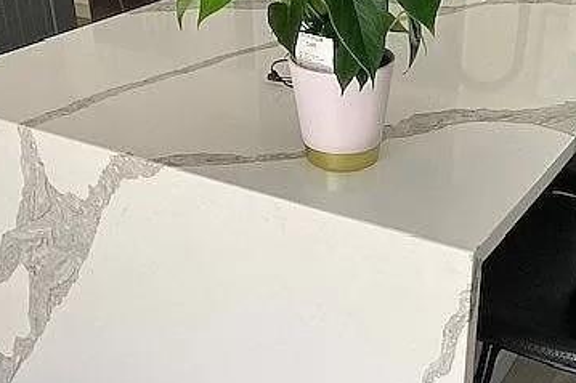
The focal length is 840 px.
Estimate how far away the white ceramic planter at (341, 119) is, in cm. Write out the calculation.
Edge pixels: (389, 52), (314, 165)
Actual span ≈ 16.0 cm
Span in the image = √((389 - 314)² + (165 - 52)²) = 136 px
Distance = focal length × actual span / span in the image = 840 × 16.0 / 136 = 98.8 cm
